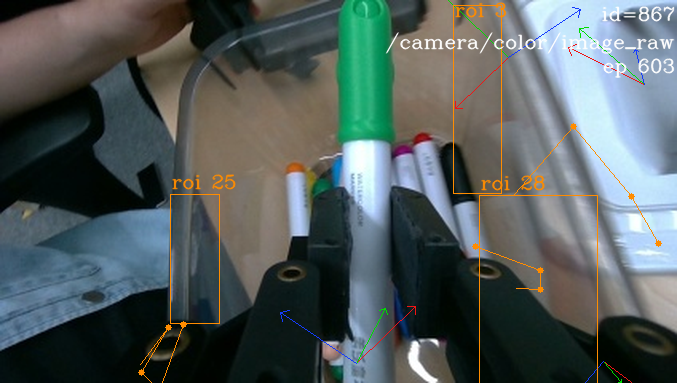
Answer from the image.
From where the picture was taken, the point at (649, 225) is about 0.211m away.
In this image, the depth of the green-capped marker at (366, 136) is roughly 0.097m.
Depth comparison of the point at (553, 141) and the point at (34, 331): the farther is the point at (34, 331).
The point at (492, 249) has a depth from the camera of 0.236m.
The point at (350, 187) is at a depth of 0.097m.
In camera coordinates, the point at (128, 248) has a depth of 0.380m.
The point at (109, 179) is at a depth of 0.451m.
